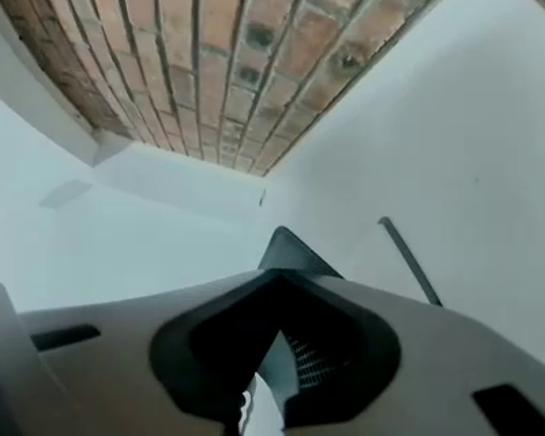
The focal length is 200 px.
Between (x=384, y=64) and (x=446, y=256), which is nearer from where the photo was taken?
(x=446, y=256)

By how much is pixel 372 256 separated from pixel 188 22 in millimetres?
349

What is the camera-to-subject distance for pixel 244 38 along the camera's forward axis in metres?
0.205

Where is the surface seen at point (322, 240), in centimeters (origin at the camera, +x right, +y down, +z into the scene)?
(6.3, 3.0, 26.3)

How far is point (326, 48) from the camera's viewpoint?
19.4 centimetres

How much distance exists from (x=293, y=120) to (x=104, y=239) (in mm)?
890

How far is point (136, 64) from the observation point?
0.281 meters

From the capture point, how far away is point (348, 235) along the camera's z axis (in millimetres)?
210

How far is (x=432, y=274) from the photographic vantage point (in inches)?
4.24

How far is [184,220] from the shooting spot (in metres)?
0.774

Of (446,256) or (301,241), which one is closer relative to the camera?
(446,256)

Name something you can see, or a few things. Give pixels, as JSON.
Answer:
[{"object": "thin sheet", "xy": [292, 254]}]

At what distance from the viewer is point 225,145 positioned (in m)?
0.562

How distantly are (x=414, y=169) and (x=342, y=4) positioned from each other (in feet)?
0.602

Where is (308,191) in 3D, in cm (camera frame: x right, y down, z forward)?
(6.1, -4.4, 34.4)

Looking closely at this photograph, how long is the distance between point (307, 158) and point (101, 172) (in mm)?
784

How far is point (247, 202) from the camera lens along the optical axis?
79.9cm

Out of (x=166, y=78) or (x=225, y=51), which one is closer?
(x=225, y=51)
